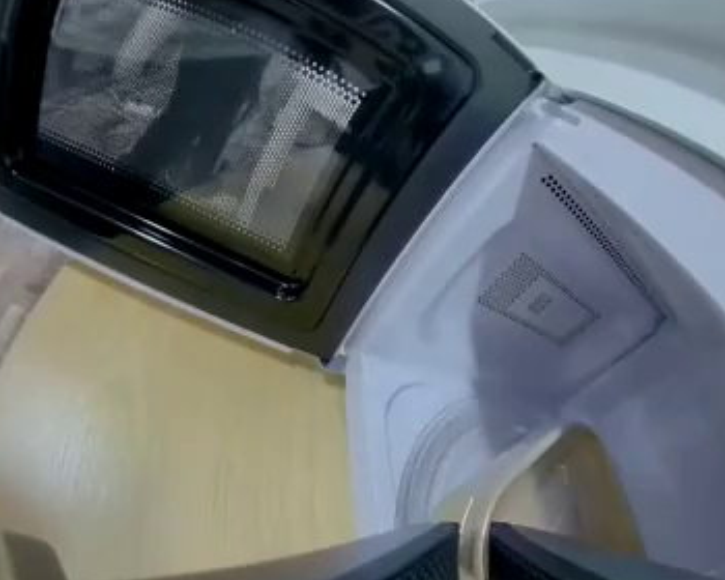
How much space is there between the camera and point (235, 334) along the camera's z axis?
25.5 centimetres

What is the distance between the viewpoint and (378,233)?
0.634 ft

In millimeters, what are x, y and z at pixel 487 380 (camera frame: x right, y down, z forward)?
(117, 84, 275)

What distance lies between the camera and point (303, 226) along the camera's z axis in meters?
0.214

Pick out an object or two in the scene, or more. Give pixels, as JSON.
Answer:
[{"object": "open door", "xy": [212, 106]}, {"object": "tan paper container", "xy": [510, 479]}]

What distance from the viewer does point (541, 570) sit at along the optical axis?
0.159 feet

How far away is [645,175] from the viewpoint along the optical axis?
7.5cm

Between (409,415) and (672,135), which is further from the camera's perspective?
(409,415)

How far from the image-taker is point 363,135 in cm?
17.4

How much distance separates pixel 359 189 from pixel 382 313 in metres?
0.078

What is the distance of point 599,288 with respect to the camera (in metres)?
0.218

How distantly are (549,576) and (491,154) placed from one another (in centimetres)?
17.8

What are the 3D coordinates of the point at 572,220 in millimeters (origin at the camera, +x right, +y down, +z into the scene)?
(123, -50, 167)

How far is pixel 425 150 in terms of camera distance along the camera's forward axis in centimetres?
16.3

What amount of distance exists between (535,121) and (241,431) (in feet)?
0.826

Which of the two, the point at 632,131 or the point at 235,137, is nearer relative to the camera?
the point at 632,131

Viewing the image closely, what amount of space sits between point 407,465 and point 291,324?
13.2 cm

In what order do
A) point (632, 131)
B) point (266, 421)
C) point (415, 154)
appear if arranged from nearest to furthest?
point (632, 131) → point (415, 154) → point (266, 421)
